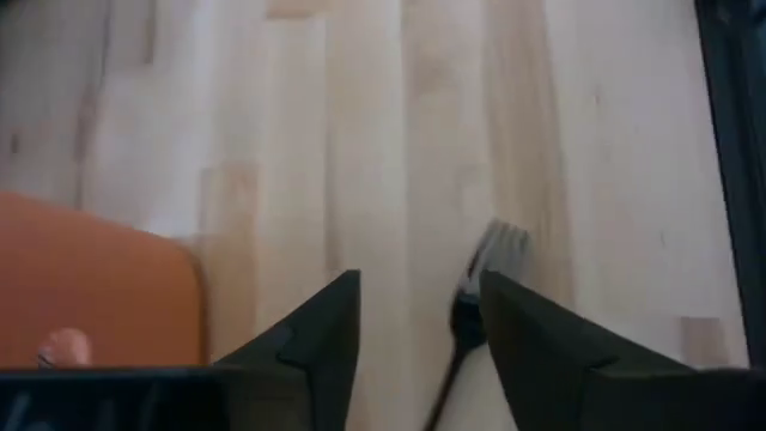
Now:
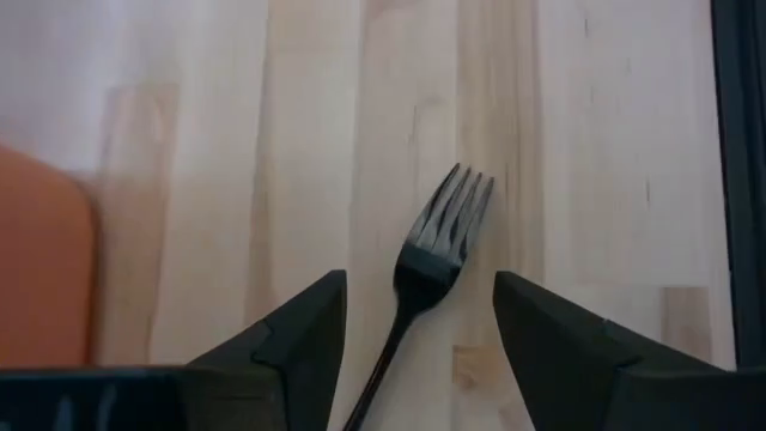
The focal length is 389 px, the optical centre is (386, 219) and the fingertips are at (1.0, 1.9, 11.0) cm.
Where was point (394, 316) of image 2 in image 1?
[451, 352]
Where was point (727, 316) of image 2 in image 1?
[740, 344]
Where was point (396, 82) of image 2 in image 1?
[437, 151]
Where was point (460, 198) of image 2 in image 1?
[499, 248]
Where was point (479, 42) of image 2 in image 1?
[505, 114]
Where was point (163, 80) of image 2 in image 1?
[243, 159]
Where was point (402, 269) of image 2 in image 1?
[457, 314]
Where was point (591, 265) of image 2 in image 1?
[618, 300]
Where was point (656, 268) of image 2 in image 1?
[674, 301]
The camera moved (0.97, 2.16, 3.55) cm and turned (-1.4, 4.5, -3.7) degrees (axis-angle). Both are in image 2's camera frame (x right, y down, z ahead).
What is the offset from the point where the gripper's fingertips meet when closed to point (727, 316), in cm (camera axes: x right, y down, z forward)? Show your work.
Match in image 1: (740, 344)
Lens distortion: small
With the camera's turn undone = (740, 344) rotated by (1.4, -4.5, 3.7) degrees = (678, 346)
Disparity in x = 678 - 727 = -49 px
Pixels from centre = 678 - 386 = 292 px
Depth = (focal length * move right - pixels from centre * move ahead) / disparity = (389 * 0.97 - 292 * 3.55) / (-49) = (377.33 - 1036.6) / (-49) = -659.27 / (-49) = 13.5 cm
Right of the camera: about 12.0 cm
Down from the camera: about 3.4 cm
Offset = (right, down, depth) - fingertips = (12.0, 3.4, 13.5) - (1.0, 1.9, 11.0) = (11.0, 1.5, 2.5) cm
If I closed now, would that point be between the fingertips? no
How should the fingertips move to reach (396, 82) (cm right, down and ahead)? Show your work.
Match in image 1: (437, 151)
Lens distortion: small
With the camera's turn undone = (437, 151) rotated by (1.4, -4.5, 3.7) degrees = (411, 144)
Disparity in y = 144 - 82 = 62 px
Pixels from centre = 144 - 219 = -75 px
Depth = (focal length * move down - pixels from centre * move ahead) / disparity = (389 * 2.16 - (-75) * 3.55) / 62 = (840.24 - (-266.25)) / 62 = 1106.49 / 62 = 17.8 cm
Right of the camera = (x - centre x) * depth / focal length = (396 - 386) * 17.8 / 389 = 0.5 cm
Down from the camera = (y - centre y) * depth / focal length = (82 - 219) * 17.8 / 389 = -6.3 cm
Offset = (right, down, depth) - fingertips = (0.5, -6.3, 17.8) - (1.0, 1.9, 11.0) = (-0.5, -8.2, 6.8) cm
If I closed now, would that point be between the fingertips? no
